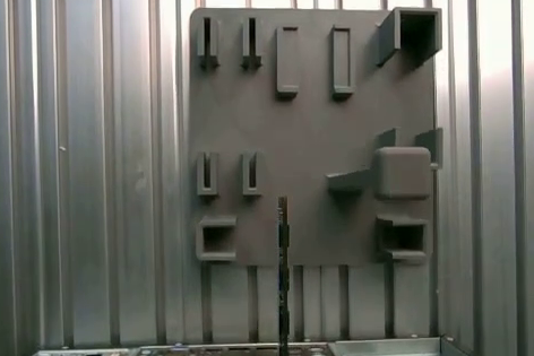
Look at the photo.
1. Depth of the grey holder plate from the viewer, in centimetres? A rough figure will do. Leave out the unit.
38
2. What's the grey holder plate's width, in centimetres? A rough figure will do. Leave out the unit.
20
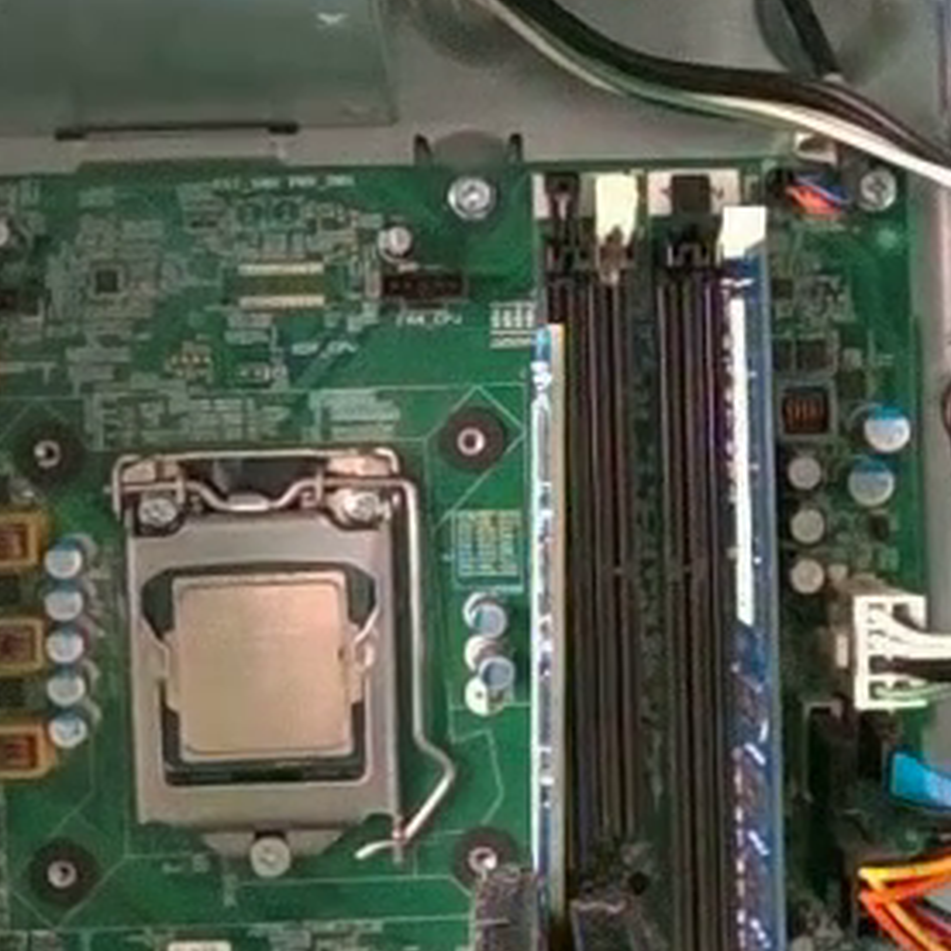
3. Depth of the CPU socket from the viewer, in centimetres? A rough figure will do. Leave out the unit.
24
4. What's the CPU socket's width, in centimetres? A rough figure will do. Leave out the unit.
5
